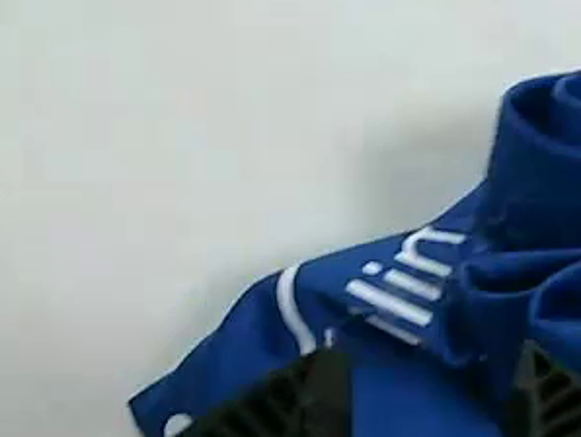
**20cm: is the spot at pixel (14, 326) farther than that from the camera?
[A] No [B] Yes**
[B]

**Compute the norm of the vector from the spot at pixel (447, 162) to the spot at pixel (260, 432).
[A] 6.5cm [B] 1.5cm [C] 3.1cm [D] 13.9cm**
[D]

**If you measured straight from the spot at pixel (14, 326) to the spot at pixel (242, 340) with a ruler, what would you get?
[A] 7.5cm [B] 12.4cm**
[A]

